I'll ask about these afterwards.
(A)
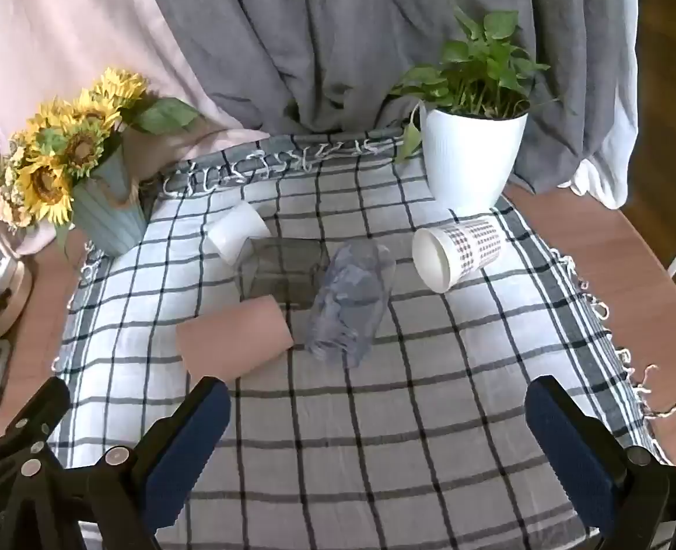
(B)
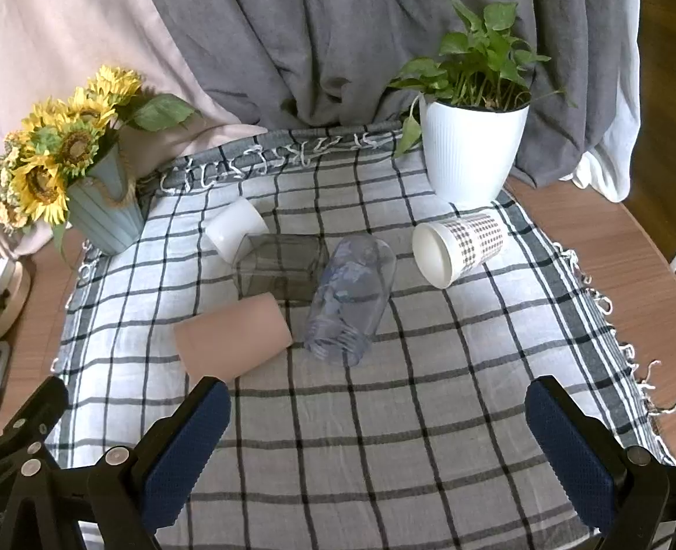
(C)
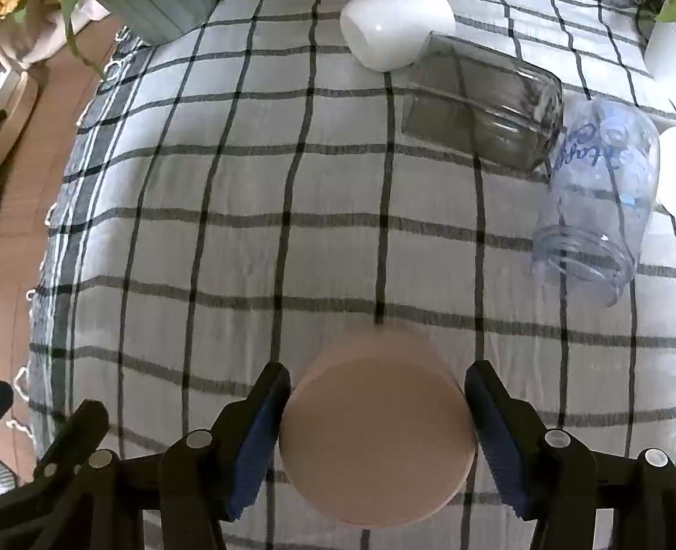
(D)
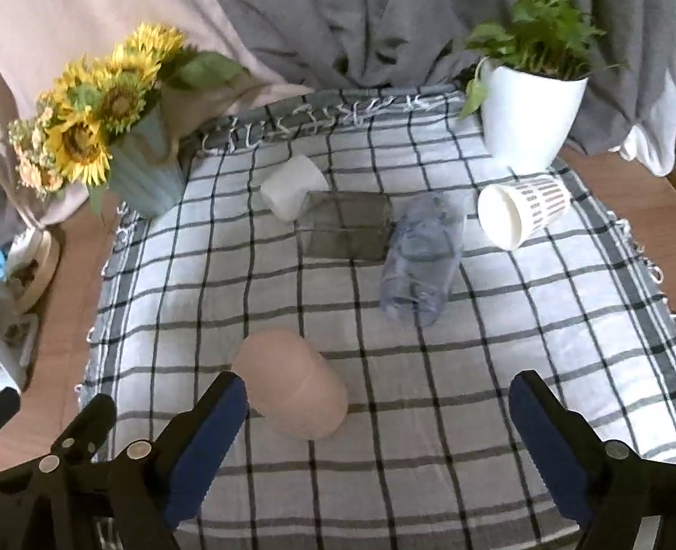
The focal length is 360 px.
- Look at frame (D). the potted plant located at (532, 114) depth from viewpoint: 35.0 cm
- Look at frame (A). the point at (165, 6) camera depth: 40.6 cm
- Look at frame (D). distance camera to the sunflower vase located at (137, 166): 42.5 cm
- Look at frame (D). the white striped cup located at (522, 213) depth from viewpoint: 31.9 cm
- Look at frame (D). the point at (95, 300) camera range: 45.0 cm
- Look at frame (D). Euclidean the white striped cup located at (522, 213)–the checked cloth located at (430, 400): 20.2 cm
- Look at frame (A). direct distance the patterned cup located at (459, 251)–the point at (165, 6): 57.7 cm
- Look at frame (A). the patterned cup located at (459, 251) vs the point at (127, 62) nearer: the patterned cup located at (459, 251)
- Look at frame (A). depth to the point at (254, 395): 34.7 cm
